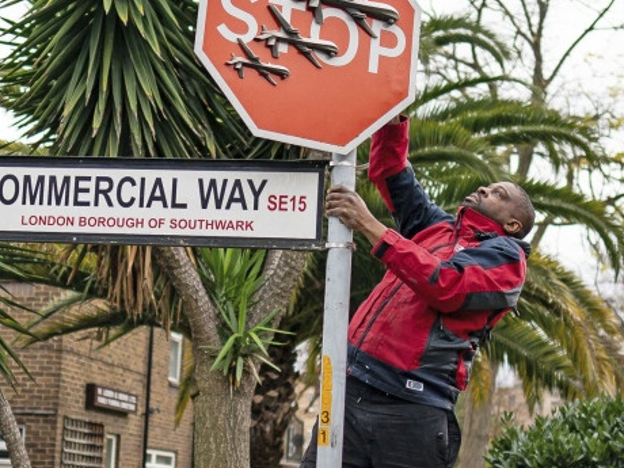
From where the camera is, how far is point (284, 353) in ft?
40.8

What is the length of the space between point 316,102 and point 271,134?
0.21 meters

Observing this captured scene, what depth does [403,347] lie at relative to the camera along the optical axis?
429 cm

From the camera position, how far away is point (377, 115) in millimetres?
4273

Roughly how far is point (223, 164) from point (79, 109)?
184 inches

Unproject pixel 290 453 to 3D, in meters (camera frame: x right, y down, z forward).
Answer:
(-0.64, 6.70, 38.99)

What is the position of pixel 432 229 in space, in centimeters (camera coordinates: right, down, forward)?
(43, -1, 465)

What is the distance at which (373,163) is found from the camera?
14.9 ft

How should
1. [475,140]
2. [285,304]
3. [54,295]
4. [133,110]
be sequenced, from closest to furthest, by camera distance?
[133,110], [285,304], [475,140], [54,295]

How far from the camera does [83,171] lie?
426cm

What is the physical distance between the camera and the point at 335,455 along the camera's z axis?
13.0ft

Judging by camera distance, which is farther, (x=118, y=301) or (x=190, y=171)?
(x=118, y=301)

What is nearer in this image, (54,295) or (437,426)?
(437,426)

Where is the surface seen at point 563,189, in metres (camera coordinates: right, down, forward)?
(2.74, -0.48, 14.18)

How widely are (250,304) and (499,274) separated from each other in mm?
6015

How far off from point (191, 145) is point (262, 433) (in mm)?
4113

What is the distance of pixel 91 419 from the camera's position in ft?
62.1

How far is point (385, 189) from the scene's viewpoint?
463 cm

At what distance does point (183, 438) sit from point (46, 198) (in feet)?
65.9

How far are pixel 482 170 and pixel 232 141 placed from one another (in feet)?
11.9

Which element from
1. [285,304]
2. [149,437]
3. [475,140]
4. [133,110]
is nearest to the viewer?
[133,110]

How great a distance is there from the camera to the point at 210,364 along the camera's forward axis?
9411mm

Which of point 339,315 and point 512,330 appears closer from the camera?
point 339,315
